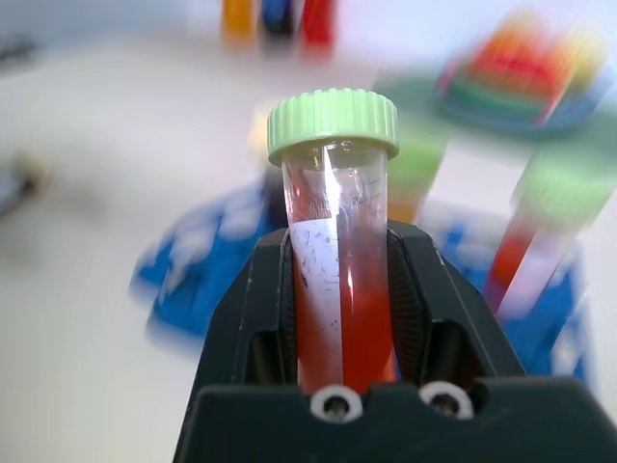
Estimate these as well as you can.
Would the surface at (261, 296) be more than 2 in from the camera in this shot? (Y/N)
Y

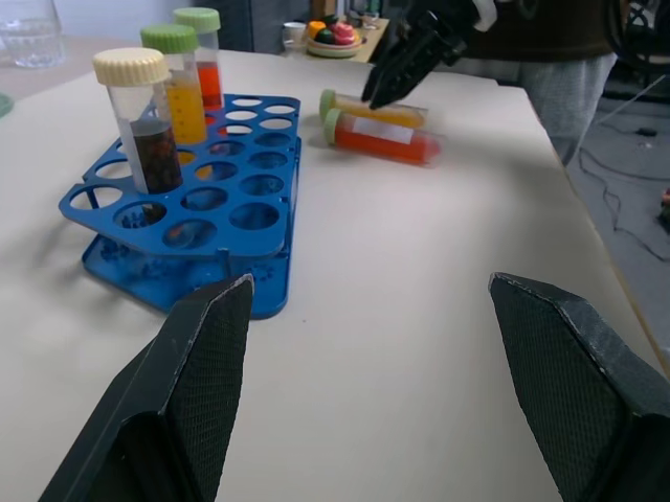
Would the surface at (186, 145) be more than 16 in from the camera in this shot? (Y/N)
N

